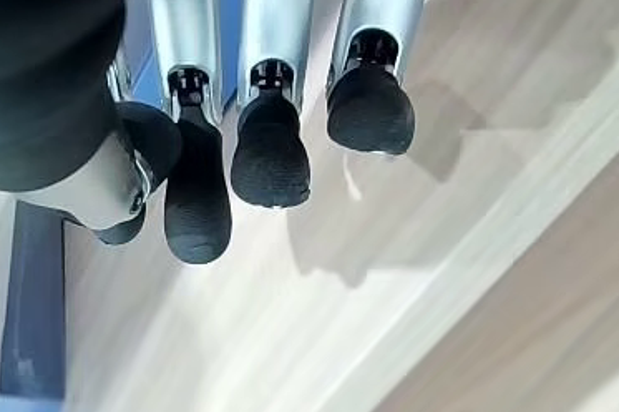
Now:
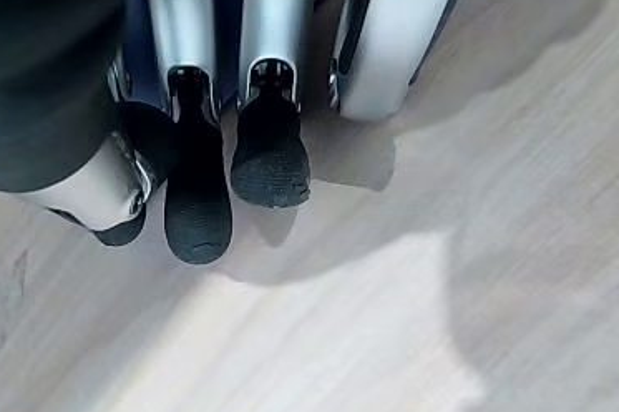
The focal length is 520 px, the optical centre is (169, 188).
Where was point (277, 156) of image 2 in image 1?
on the gripper
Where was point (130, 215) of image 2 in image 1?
on the gripper
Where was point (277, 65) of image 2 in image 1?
on the gripper
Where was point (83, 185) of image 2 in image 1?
on the gripper
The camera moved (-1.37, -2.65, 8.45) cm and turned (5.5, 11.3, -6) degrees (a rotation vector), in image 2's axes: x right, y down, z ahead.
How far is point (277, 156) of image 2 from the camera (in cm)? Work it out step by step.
In image 1: it moves with the camera, so can't triangulate
Estimated depth ≈ 10.4 cm
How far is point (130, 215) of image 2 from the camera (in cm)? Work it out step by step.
In image 1: it moves with the camera, so can't triangulate
Estimated depth ≈ 11.2 cm
